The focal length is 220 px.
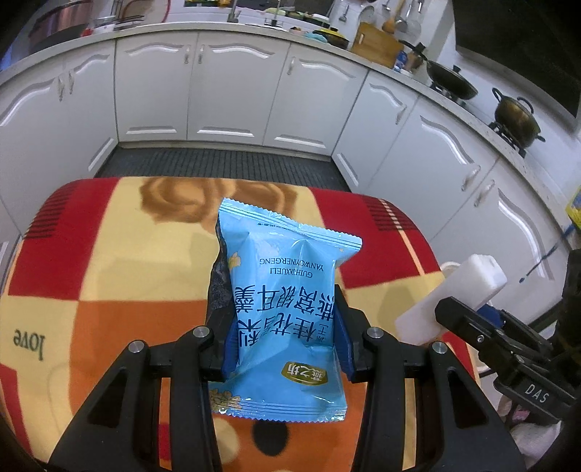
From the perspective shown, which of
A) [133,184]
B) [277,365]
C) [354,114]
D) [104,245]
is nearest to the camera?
[277,365]

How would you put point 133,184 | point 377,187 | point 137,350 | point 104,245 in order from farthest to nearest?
point 377,187, point 133,184, point 104,245, point 137,350

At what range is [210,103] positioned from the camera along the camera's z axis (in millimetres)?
980

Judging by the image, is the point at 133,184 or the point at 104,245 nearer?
the point at 104,245

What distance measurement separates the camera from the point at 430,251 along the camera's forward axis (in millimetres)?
295

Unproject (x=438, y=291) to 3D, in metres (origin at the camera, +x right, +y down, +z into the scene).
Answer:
(0.098, 0.035, 0.118)

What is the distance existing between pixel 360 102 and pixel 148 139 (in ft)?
4.057

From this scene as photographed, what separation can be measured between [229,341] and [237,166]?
1188mm

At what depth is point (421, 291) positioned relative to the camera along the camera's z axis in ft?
0.776

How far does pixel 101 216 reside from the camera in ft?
0.602

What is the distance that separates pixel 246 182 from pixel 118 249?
173 millimetres

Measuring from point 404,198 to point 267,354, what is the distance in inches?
35.43

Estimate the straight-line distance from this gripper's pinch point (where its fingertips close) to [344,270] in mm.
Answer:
113

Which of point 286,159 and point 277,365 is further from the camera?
point 286,159

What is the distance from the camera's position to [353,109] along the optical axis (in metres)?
1.119

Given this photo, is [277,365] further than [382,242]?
No

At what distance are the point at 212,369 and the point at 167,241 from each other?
0.162 m

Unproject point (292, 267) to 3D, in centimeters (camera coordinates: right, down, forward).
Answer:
(0.2, 1.3, 9.9)

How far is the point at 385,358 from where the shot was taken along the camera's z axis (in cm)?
6.2

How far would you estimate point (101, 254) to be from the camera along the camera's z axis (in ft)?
0.524

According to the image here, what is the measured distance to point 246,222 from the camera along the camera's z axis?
4.48 inches

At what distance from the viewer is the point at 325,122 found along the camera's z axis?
3.919 feet

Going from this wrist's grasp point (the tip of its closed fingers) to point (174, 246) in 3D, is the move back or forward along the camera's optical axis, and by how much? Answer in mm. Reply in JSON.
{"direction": "forward", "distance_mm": 61}

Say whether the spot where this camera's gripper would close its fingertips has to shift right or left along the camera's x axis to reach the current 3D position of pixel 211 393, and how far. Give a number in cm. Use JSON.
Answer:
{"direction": "left", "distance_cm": 3.6}

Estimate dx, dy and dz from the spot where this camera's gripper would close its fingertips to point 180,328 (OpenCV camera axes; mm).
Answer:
(-82, 35, 17)

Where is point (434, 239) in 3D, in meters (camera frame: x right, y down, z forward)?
(0.523, 0.006, 0.671)
